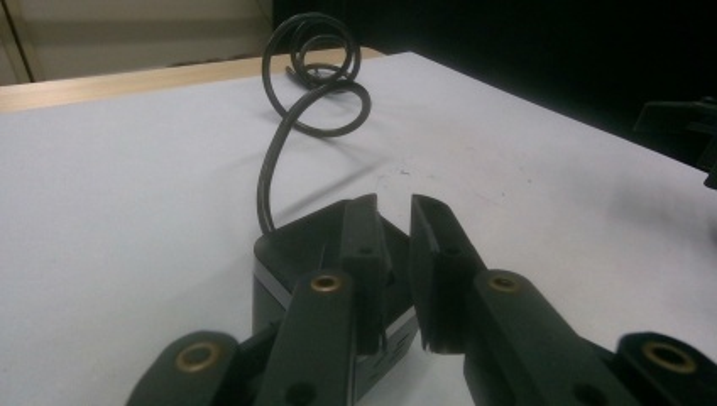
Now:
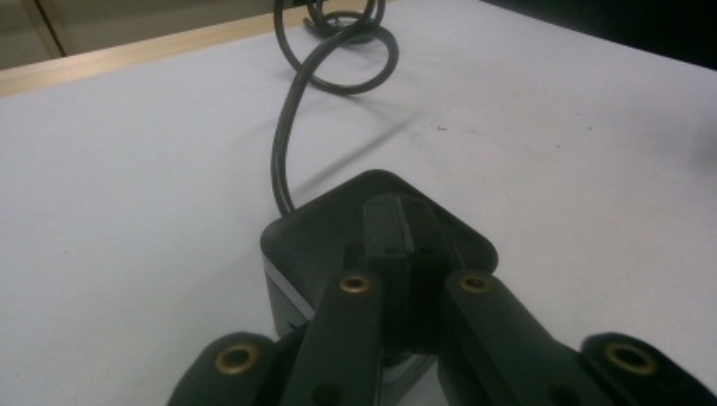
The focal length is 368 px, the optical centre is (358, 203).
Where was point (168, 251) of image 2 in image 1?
[154, 264]
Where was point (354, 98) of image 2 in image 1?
[328, 141]
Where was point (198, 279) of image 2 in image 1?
[182, 290]
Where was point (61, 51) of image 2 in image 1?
[29, 74]
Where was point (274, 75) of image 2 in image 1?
[258, 115]
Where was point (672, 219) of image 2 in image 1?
[591, 259]
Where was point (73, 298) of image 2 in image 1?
[61, 302]
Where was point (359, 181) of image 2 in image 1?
[334, 208]
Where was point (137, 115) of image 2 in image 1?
[127, 140]
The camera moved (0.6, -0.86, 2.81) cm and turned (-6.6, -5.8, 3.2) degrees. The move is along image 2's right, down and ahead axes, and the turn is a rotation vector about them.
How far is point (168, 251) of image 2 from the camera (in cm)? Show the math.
In image 1: (154, 264)
Lens distortion: small
Without the rotation = (154, 264) rotated by (6.6, 5.8, -3.2) degrees = (205, 229)
Shift in x = 205 − 168 = 37 px
Pixels from centre = 205 − 358 = -153 px
Depth = (focal length × move right − pixels from centre × move ahead) / shift = (368 × 0.6 − (-153) × 2.81) / 37 = (220.8 − (-429.93)) / 37 = 650.73 / 37 = 17.6 cm
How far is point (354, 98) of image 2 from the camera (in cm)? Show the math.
In image 1: (328, 141)
Lens distortion: small
Without the rotation = (328, 141) rotated by (6.6, 5.8, -3.2) degrees = (360, 97)
Shift in x = 360 − 354 = 6 px, too small to triangulate
Estimated depth ≈ 29.4 cm
